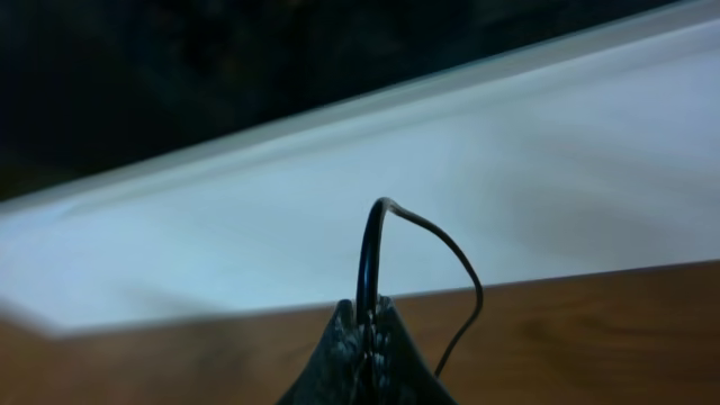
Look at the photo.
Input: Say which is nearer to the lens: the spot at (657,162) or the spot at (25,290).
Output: spot at (657,162)
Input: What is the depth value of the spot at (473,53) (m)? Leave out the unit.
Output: 0.422
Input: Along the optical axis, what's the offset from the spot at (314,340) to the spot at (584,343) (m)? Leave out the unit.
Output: -0.160
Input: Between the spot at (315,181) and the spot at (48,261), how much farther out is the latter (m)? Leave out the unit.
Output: 0.211
